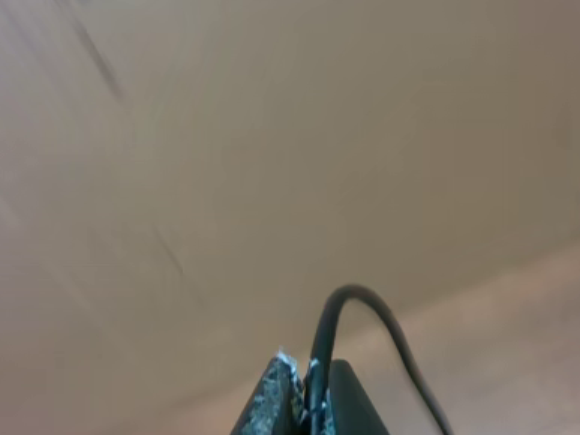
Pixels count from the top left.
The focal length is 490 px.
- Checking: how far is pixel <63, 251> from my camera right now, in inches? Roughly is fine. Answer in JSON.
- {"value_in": 25}
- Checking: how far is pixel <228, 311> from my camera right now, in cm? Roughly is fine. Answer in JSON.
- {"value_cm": 74}
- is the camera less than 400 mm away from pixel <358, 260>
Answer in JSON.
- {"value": false}
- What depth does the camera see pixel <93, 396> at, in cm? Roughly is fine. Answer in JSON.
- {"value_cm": 78}
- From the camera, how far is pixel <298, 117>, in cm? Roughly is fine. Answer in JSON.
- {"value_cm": 59}
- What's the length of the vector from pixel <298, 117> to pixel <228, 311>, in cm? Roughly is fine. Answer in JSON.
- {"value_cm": 32}
